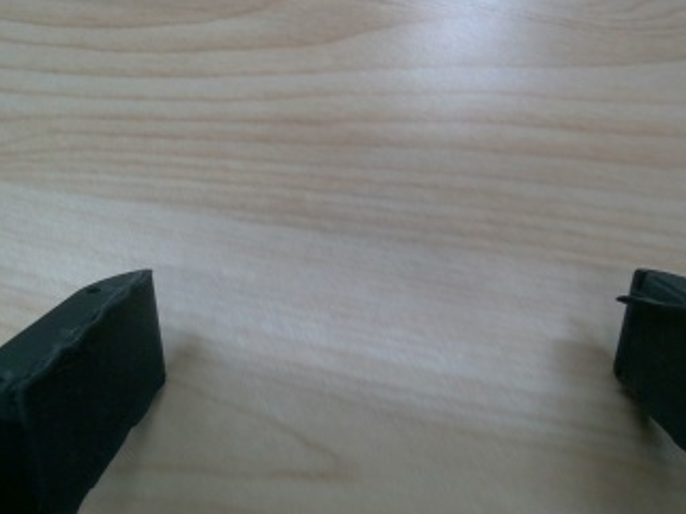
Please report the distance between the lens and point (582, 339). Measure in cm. Roughly 9.7 cm.
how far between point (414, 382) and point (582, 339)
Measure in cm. Roughly 3.7 cm.
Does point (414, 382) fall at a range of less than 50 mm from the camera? No.
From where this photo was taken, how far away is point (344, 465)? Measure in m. Roughly 0.087 m.
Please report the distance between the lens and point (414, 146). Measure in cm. Roughly 12.1 cm.
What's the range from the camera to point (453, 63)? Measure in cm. Roughly 13.5 cm.
